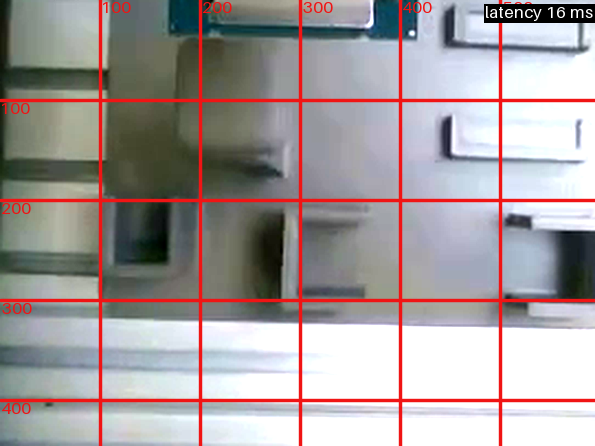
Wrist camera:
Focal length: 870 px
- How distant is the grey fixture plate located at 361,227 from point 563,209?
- ~8.6 centimetres
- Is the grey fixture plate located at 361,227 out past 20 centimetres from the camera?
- yes
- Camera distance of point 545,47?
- ~35.3 centimetres
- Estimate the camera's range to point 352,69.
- ~36.5 centimetres
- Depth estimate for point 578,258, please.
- ~34.8 centimetres
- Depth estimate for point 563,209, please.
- ~36.0 centimetres
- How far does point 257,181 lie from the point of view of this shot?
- ~36.8 centimetres
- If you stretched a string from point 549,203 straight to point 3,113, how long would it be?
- ~23.5 centimetres
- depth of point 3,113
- ~37.6 centimetres
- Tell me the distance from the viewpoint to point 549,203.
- ~36.0 centimetres
